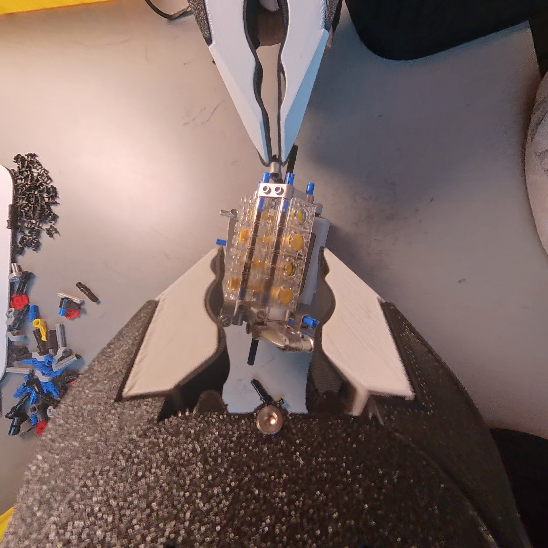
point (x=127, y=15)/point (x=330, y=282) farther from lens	point (x=127, y=15)
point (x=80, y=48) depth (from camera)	24.2cm
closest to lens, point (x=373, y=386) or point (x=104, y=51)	point (x=373, y=386)
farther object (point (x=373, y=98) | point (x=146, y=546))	point (x=373, y=98)
